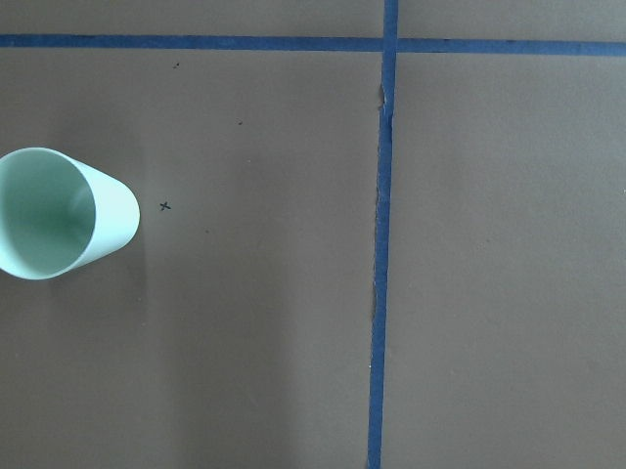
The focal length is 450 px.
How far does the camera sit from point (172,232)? Approximately 13.4 inches.
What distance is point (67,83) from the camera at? Depth: 13.4 inches.
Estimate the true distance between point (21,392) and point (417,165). About 13.8 inches.
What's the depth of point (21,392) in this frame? It's 13.8 inches away.
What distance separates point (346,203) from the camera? I'd say 13.2 inches.
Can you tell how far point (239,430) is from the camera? Around 13.6 inches.
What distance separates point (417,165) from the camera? About 13.1 inches.
